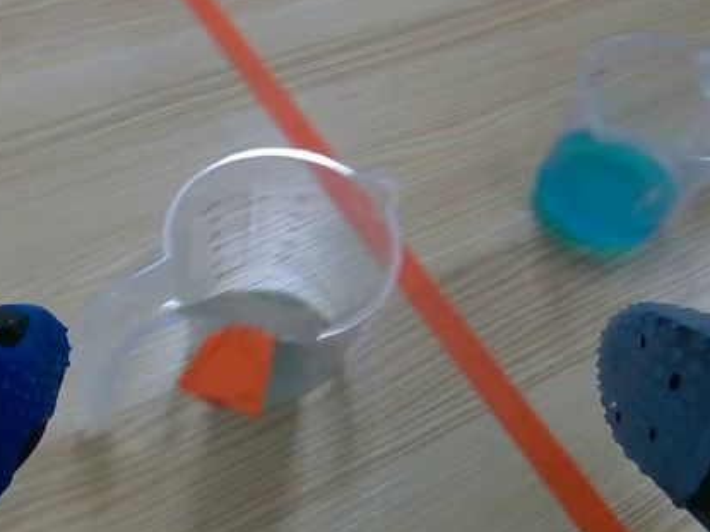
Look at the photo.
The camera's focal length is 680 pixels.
> Quick check: width of the blue liquid in metres? No need to be exact. Answer in JSON.
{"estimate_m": 0.07}
> How far is the blue liquid from me, looking through this camera in metres? No need to be exact. Answer in JSON.
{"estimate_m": 0.36}
